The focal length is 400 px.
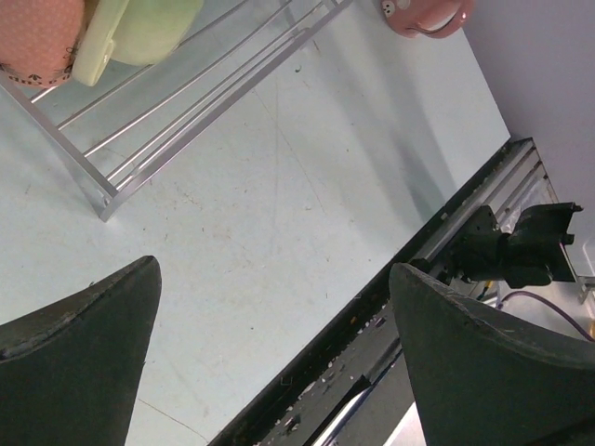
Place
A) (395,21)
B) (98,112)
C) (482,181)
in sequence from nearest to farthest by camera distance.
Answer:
1. (98,112)
2. (395,21)
3. (482,181)

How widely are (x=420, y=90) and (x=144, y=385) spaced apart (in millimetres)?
512

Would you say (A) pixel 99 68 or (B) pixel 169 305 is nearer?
(A) pixel 99 68

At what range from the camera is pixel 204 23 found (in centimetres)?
39.5

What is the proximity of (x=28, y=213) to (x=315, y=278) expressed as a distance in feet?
0.896

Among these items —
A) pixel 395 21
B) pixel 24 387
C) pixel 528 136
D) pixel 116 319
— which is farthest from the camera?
pixel 528 136

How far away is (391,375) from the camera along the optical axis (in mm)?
469

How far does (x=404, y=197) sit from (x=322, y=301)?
0.626ft

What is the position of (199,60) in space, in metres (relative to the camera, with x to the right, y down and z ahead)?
(-0.097, -0.160, 0.388)

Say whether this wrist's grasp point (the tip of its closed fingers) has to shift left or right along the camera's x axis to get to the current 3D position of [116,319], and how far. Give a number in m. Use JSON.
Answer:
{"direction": "left", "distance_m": 0.041}

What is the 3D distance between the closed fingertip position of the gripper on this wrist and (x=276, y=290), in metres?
0.260

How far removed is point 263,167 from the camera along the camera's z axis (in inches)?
16.30

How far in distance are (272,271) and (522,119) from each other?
0.584m

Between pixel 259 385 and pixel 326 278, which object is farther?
pixel 326 278

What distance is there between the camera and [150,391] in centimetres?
32.3

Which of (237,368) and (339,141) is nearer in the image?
(237,368)

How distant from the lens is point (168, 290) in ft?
1.123

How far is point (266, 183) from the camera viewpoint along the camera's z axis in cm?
41.3

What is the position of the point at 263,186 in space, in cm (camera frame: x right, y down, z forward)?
(-3.5, -3.8, 41.1)

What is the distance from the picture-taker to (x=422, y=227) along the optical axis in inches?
21.58

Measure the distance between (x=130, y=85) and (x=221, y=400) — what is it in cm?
29.4

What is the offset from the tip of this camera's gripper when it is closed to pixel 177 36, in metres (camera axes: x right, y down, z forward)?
(-0.080, -0.156, 0.141)

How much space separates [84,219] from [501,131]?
657 millimetres

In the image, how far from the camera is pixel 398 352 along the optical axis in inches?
19.02

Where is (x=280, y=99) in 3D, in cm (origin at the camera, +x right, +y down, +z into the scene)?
(-1.9, -13.5, 43.7)

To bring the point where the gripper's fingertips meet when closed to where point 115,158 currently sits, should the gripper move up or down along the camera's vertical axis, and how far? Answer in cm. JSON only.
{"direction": "up", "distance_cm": 7.3}

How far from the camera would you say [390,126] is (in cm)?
53.3
